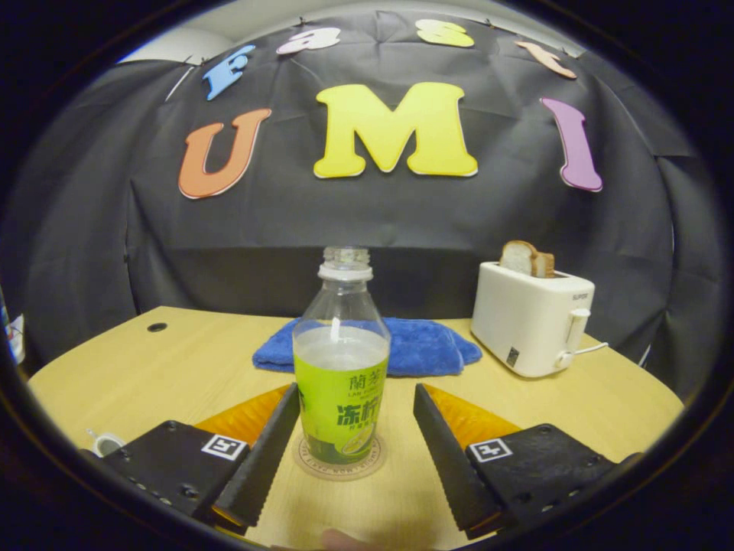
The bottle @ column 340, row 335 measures 0.053m across.
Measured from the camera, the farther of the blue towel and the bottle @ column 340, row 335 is the blue towel.
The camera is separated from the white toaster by 0.308m.
